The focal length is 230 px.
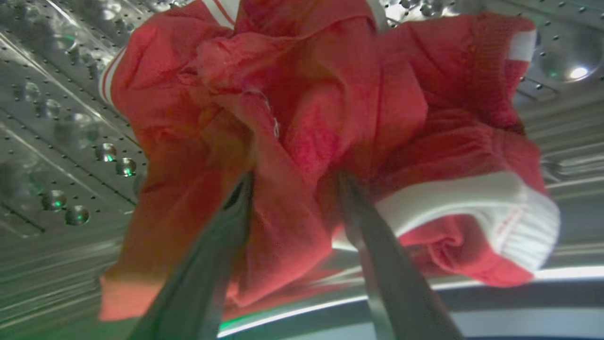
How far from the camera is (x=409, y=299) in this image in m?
0.058

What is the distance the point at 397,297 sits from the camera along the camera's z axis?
0.060 metres
